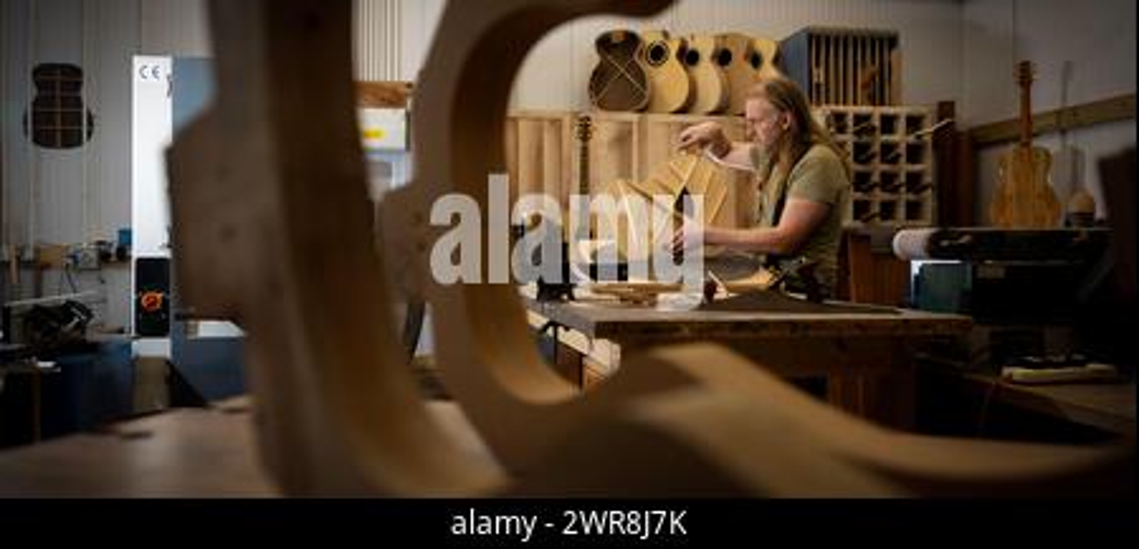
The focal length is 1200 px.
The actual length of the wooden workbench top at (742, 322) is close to one hundred seventy-four centimetres.
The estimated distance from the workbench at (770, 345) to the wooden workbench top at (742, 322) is twenty centimetres.
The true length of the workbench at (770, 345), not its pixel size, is one hundred seventy-four centimetres.
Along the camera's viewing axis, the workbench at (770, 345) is four hundred seventy-eight centimetres out.
